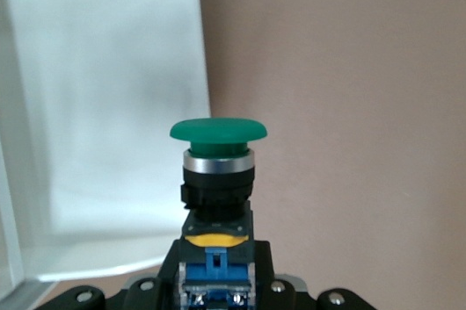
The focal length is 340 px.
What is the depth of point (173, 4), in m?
0.290
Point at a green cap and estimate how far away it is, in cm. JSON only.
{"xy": [214, 137], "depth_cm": 12.5}
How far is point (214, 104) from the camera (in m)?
0.375
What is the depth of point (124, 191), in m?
0.303
